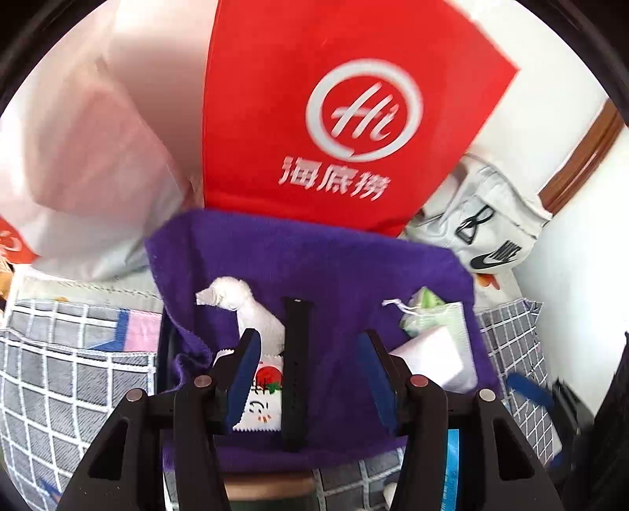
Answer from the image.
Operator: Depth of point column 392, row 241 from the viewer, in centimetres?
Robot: 26.3 cm
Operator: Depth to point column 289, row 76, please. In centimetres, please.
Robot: 11.4 cm
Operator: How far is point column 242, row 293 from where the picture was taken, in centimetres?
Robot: 19.1 cm
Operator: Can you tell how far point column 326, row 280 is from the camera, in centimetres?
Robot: 24.2 cm
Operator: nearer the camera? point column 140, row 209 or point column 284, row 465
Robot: Point column 284, row 465
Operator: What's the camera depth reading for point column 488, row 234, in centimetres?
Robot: 26.9 cm
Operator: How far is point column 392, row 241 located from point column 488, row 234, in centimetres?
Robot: 15.8 cm
